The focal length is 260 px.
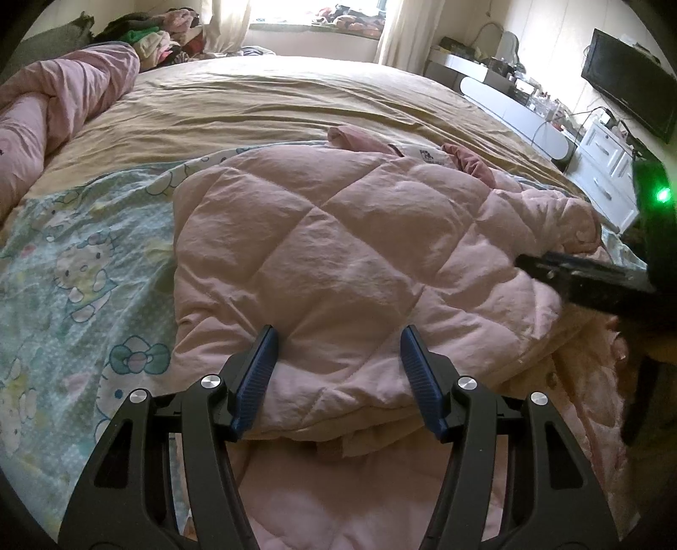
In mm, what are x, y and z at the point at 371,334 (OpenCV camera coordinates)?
(15, 29, 113)

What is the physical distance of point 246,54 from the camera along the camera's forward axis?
1404mm

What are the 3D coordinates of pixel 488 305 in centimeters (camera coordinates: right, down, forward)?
(8.1, 1.9, 12.3)

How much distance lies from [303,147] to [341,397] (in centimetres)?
16.3

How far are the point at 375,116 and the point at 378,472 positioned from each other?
522mm

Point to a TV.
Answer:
[626, 88]

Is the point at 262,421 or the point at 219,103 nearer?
the point at 262,421

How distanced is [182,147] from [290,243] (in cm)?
29.8

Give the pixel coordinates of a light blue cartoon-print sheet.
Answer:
(76, 262)

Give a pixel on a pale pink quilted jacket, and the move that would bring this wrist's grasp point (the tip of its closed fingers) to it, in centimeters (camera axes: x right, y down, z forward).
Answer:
[346, 254], offset (0.5, -4.2, -0.4)

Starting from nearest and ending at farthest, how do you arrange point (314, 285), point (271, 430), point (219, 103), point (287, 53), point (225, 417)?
point (225, 417) → point (271, 430) → point (314, 285) → point (219, 103) → point (287, 53)

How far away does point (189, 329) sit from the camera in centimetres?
10.7

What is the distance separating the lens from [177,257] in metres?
0.133

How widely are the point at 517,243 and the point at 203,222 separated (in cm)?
22.0

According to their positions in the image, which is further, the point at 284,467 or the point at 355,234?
the point at 355,234

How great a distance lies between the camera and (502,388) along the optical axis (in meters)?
0.139

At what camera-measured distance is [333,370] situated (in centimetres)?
10.3

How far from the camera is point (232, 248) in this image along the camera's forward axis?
0.128 m

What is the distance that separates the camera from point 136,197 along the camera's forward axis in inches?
8.66

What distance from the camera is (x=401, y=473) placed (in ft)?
0.323
